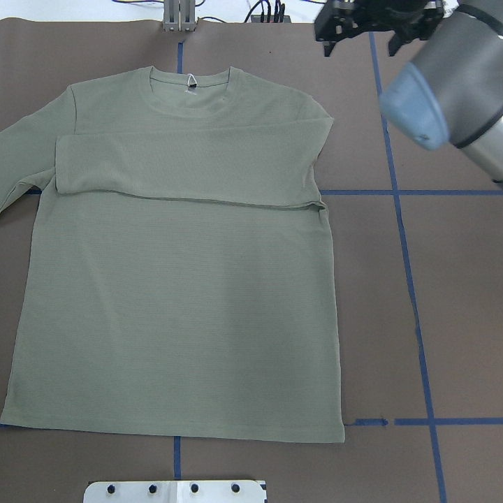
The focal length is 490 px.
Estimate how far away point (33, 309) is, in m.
0.816
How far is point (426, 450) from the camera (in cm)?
74.7
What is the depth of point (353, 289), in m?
0.836
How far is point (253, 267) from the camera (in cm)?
85.2
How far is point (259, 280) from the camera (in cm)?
83.7
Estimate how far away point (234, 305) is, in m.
0.823
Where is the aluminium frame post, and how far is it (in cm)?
(179, 16), 98.9 cm
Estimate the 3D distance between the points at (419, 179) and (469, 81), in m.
0.520
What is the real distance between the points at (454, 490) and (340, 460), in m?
0.173
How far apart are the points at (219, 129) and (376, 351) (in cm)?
49.1
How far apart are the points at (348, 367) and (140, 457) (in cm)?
35.9
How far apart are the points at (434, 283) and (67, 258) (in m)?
0.638
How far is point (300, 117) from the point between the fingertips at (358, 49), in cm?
26.1
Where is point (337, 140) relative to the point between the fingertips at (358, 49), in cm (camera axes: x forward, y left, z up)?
25.4, -4.6, -7.0
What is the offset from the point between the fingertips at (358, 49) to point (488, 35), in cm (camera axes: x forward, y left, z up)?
-27.2, -1.8, -10.0
